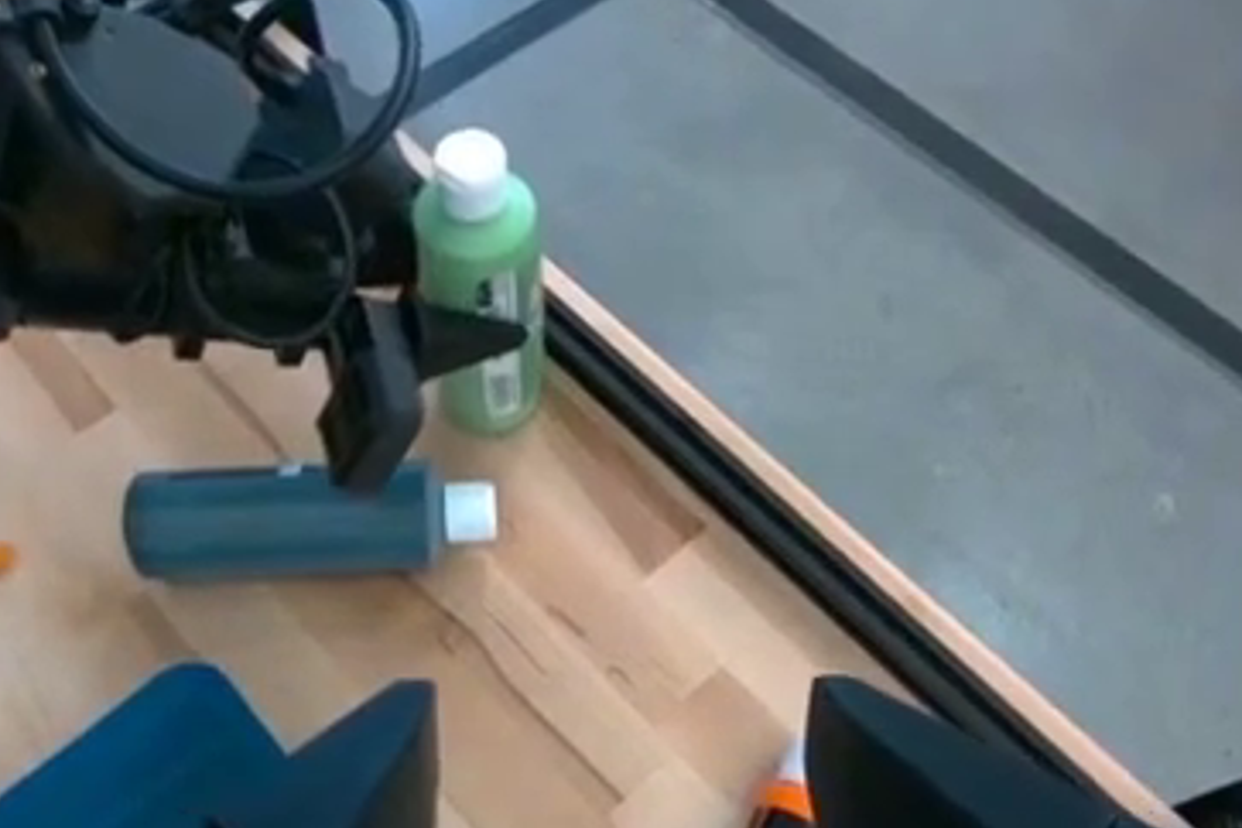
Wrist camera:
Q: Hauling the green bottle at pixel (473, 213) over to the grey-blue bottle at pixel (217, 521), which side of the green bottle at pixel (473, 213) is the leading side, left or right?
A: left
Q: For a narrow frame that holds only half the photo, left or right, which half should go in so the grey-blue bottle at pixel (217, 521) is included?
A: left
Q: If you crop this photo from the bottom edge upward, is the grey-blue bottle at pixel (217, 521) the last of the two to be cut away, compared with the green bottle at pixel (473, 213)?
A: no
Q: If the photo were a map with north at the top, would the grey-blue bottle at pixel (217, 521) be north of the green bottle at pixel (473, 213)?
A: no
